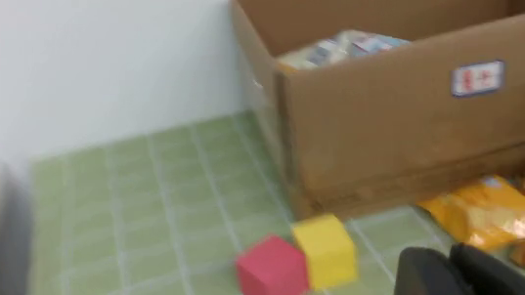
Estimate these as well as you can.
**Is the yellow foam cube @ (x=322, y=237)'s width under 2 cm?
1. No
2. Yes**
1

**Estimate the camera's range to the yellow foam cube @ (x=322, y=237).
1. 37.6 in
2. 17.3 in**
2

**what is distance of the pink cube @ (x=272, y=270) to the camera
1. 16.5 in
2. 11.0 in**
1

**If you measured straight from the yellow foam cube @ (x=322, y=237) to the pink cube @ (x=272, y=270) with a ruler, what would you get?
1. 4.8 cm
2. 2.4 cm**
1

